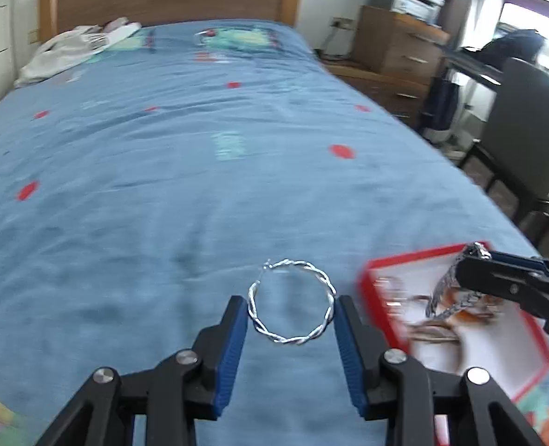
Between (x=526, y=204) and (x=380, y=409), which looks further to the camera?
(x=526, y=204)

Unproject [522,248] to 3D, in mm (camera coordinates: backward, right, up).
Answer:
(-370, 448, -44)

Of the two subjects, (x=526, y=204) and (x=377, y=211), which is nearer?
(x=377, y=211)

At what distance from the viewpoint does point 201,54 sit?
3.065 feet

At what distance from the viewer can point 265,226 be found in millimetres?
334

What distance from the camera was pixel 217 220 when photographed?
0.329 meters

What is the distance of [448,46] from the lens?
137.7cm

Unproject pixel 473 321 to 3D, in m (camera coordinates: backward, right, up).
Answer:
(-0.264, 0.237, -0.117)

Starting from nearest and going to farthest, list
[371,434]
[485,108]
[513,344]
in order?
[371,434] < [513,344] < [485,108]

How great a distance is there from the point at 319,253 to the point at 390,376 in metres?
0.244

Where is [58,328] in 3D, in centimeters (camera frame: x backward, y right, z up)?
(-20.5, -21.4, -10.1)

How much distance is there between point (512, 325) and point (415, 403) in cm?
35.0

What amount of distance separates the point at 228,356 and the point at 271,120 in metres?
0.537

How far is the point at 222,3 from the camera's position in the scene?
1221 millimetres

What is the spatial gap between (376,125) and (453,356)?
1.804 ft

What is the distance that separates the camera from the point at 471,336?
0.826ft

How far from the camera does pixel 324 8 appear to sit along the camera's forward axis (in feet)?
4.649

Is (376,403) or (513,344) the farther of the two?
(513,344)

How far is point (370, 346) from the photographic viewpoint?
81 millimetres

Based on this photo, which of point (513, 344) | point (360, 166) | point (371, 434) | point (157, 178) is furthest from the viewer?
point (360, 166)

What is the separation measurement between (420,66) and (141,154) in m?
1.787

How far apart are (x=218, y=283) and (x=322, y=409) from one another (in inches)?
5.90

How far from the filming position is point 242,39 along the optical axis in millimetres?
1059
